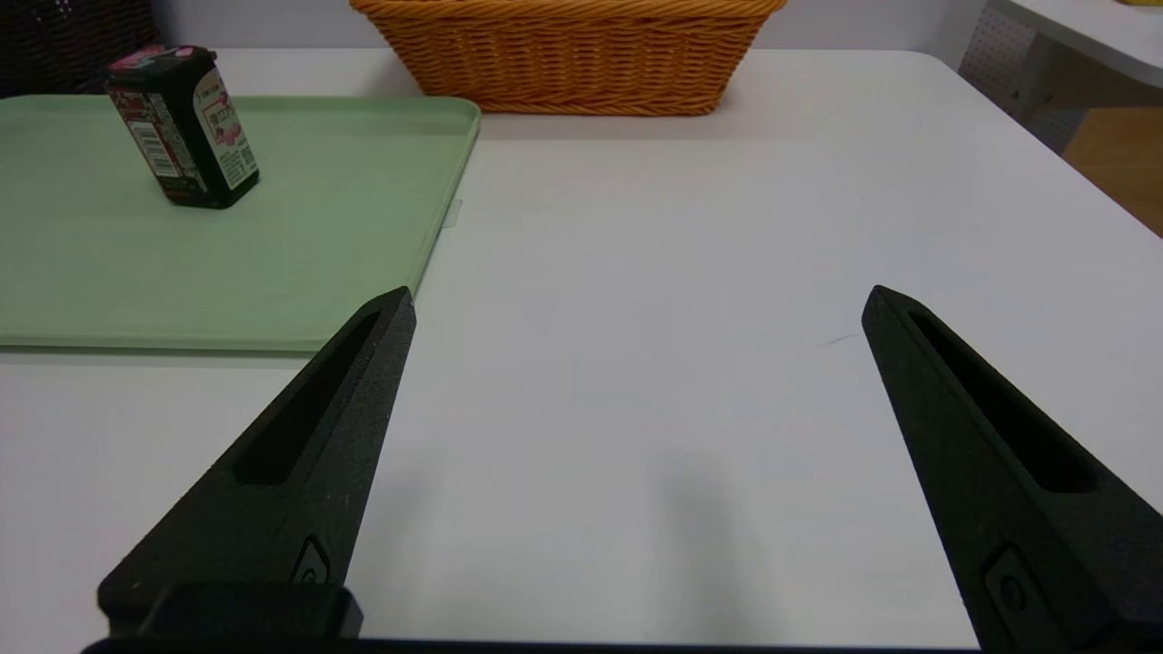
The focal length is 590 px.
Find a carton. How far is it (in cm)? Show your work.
Position in the image: (183, 127)
Opposite edges: (137, 146), (234, 108)
Size in pixels = √((234 - 137)² + (146 - 108)²) = 104 px
Actual size ≈ 5.5 cm
Depth = focal length × actual size / size in pixels = 590 × 5.5 / 104 = 31.2 cm
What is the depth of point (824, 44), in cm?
57.0
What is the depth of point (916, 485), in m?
0.213
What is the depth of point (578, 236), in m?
0.332
